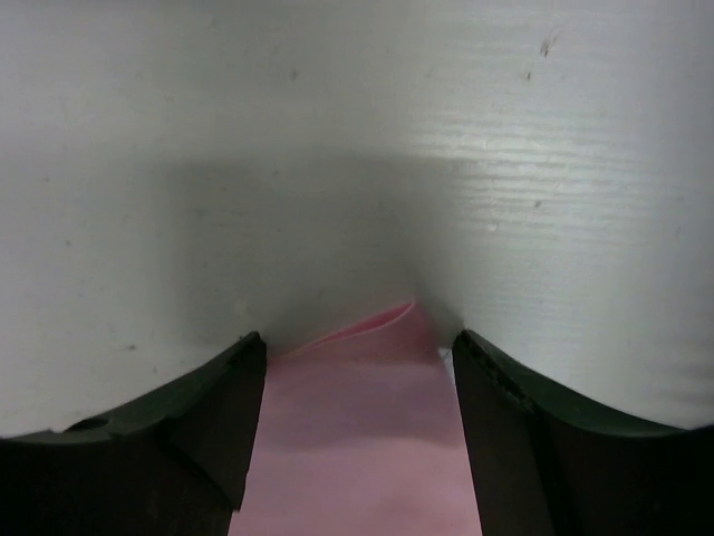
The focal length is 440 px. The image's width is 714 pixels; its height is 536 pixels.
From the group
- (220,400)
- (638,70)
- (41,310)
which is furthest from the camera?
(41,310)

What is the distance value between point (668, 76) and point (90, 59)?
0.537 ft

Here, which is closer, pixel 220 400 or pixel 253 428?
pixel 220 400

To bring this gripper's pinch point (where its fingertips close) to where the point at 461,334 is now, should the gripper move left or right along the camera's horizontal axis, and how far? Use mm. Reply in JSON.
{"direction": "right", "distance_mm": 34}

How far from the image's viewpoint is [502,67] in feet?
0.403

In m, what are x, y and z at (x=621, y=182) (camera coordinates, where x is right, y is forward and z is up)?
(0.079, 0.133, 0.027)

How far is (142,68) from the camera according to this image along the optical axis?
12.3 cm

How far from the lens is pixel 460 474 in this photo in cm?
16.7

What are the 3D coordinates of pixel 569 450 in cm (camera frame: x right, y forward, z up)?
(3.1, 6.6, -2.7)

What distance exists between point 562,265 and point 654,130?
0.047 meters

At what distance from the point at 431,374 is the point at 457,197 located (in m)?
0.061

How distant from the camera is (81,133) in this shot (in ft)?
0.422

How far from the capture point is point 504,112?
0.127m

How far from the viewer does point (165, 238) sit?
0.455ft

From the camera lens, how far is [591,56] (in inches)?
4.79

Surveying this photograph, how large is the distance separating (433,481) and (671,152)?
13.9 centimetres

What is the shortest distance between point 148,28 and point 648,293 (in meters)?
0.173

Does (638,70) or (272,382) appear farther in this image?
(272,382)

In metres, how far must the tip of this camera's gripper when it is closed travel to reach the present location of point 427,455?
0.055

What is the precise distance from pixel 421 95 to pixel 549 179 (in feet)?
0.152

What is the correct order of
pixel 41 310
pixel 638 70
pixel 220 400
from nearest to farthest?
pixel 220 400 → pixel 638 70 → pixel 41 310

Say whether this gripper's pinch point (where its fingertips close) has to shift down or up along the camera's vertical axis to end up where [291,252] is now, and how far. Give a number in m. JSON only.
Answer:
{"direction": "up", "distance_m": 0.029}

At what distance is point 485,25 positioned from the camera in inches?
4.70

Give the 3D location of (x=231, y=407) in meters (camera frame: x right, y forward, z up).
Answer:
(-0.032, 0.108, -0.034)

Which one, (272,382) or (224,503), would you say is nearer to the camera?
(224,503)

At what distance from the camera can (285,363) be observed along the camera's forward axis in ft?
0.498

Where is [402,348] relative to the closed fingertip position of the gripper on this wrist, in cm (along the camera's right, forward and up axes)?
(1.5, 0.1, -0.3)
